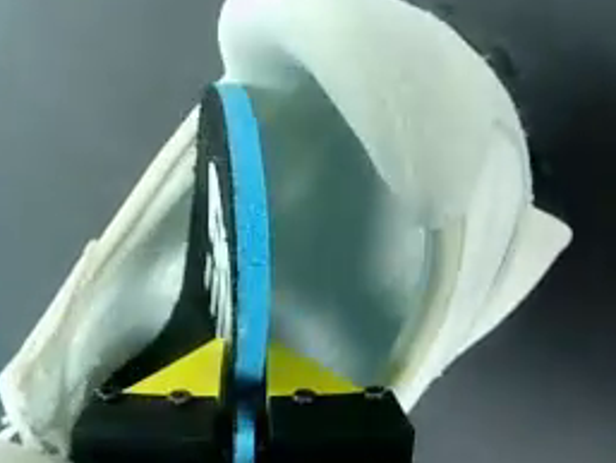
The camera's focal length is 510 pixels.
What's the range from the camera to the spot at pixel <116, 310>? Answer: 126 mm
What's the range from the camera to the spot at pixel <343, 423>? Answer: 90 mm
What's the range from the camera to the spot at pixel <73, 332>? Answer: 118 mm
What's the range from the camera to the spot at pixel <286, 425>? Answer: 89 mm
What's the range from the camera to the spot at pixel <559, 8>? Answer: 150 mm
